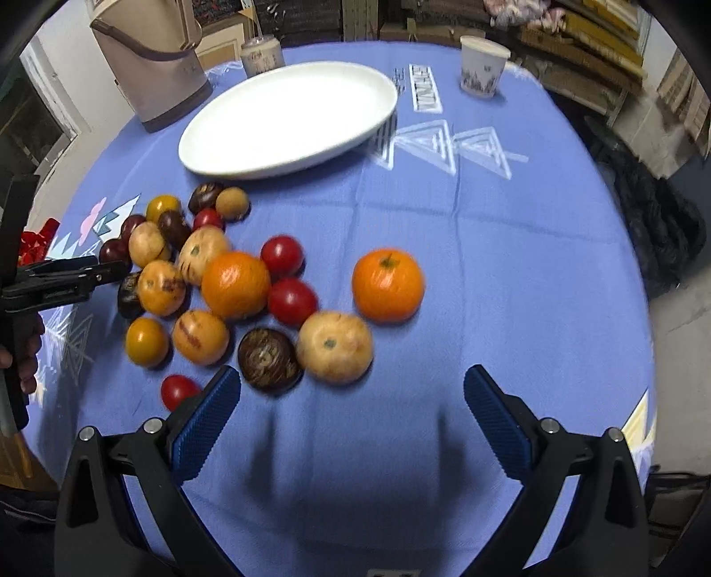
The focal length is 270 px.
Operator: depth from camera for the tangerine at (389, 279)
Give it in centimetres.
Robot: approx. 15.1 centimetres
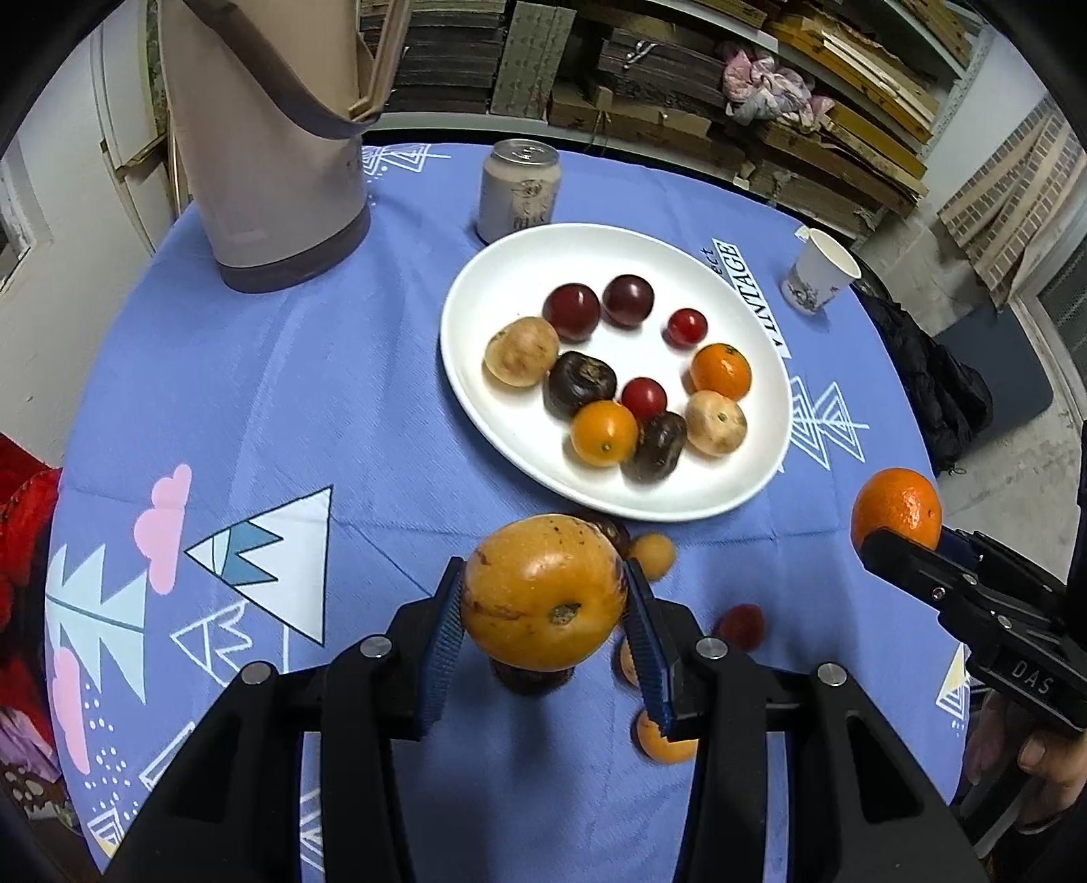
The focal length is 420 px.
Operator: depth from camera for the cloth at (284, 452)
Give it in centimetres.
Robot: approx. 22.4 centimetres
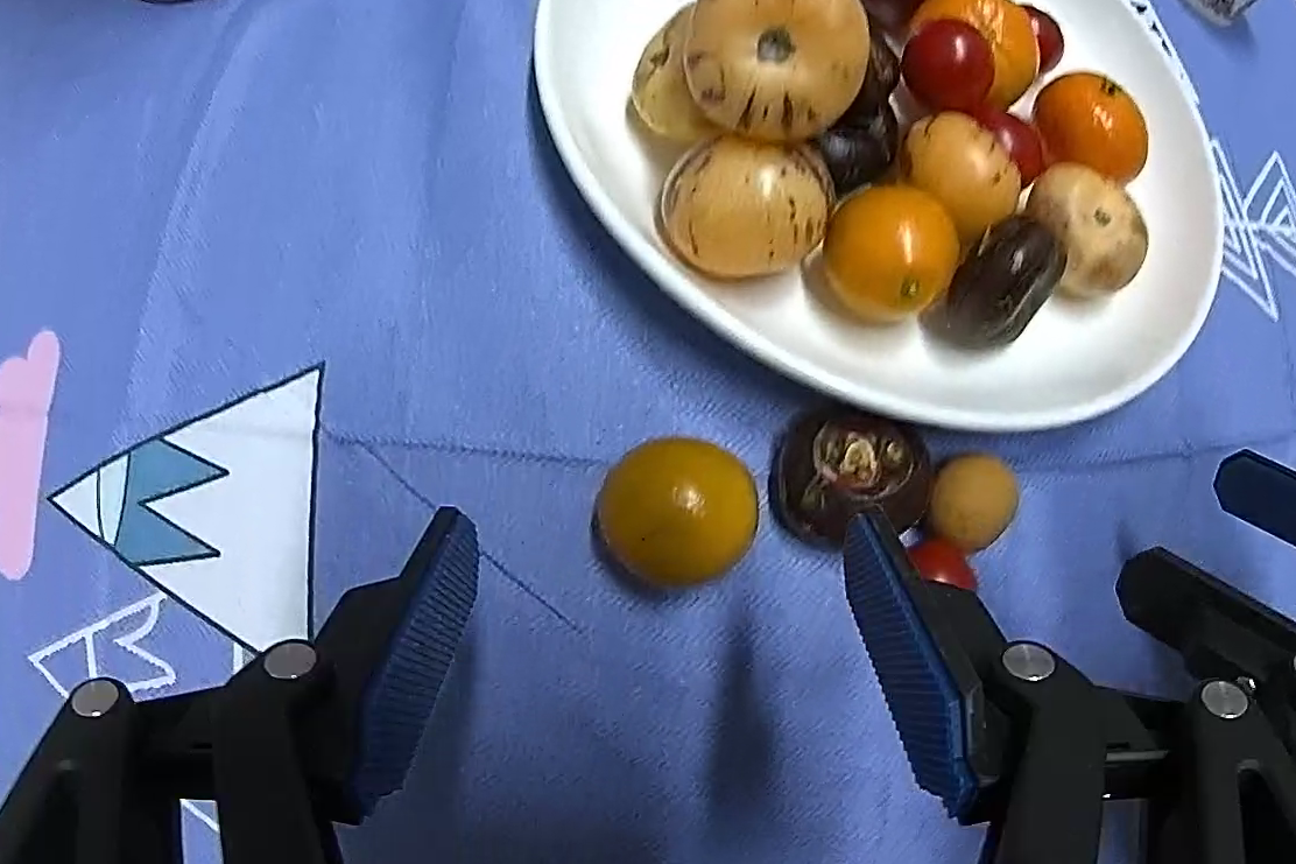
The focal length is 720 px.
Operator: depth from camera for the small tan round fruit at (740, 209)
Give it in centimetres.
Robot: approx. 17.0 centimetres
